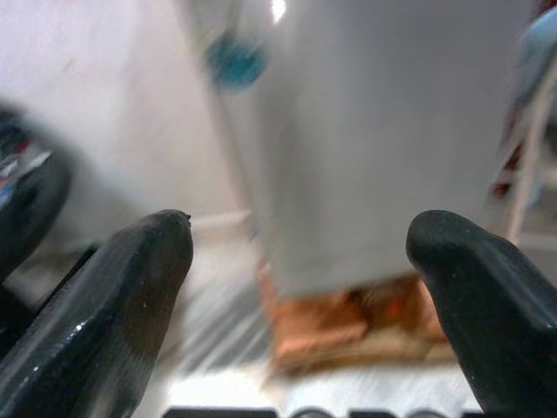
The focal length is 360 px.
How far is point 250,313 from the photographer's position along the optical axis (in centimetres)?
98.8

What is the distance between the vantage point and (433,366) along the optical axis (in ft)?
2.61

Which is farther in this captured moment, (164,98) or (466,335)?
(164,98)

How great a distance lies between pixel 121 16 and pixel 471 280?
0.98 metres

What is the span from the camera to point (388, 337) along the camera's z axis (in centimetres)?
84.9

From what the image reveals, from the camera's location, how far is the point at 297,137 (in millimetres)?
523

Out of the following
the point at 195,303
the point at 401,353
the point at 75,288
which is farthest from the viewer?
the point at 195,303

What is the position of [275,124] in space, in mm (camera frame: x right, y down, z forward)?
(-8, -122, 507)

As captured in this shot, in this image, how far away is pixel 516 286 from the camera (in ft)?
0.21

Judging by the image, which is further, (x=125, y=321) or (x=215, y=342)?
(x=215, y=342)

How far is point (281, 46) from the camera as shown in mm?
444

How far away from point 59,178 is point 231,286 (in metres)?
0.55

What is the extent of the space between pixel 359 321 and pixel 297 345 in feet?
0.54

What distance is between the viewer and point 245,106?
488 mm

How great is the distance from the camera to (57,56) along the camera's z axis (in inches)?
33.89

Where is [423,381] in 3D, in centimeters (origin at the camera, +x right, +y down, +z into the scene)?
(31.4, 38.0, 77.8)

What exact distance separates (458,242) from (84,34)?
1.01 metres

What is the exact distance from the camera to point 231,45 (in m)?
0.44

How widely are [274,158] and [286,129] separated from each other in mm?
51

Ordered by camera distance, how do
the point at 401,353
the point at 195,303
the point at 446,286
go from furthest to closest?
1. the point at 195,303
2. the point at 401,353
3. the point at 446,286

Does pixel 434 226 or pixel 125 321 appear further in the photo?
pixel 434 226

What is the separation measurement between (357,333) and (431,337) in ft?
0.53

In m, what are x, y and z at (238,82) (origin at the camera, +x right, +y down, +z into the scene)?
(-0.057, -0.168, 0.467)
